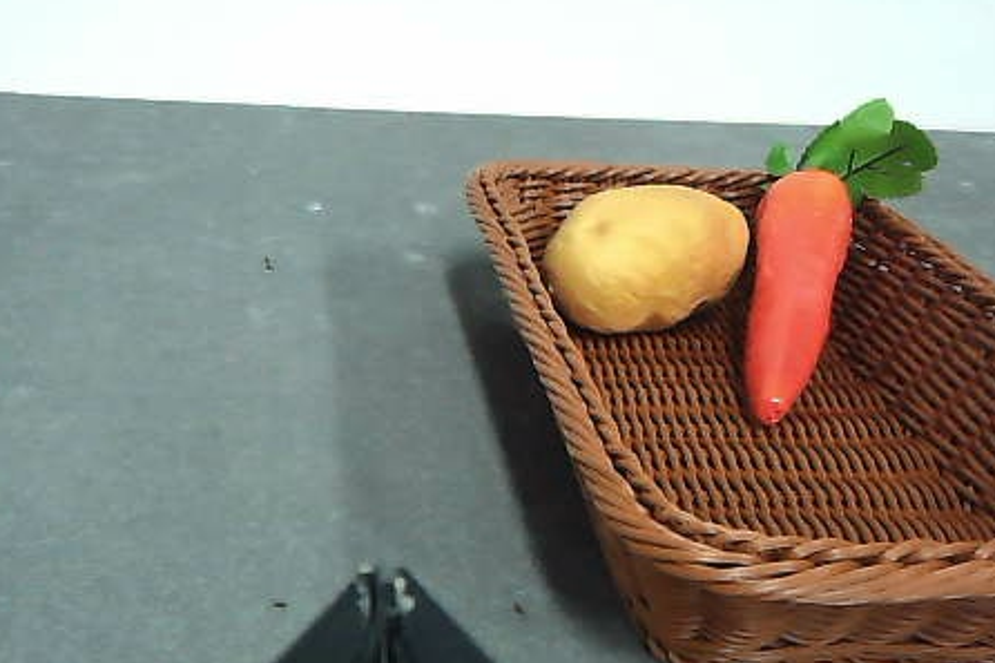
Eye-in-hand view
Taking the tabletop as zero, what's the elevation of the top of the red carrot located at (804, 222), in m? 0.096 m.
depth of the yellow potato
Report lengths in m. 0.413 m.
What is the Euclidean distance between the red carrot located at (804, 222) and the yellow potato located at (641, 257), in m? 0.077 m.
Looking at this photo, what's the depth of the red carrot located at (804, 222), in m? 0.431 m.
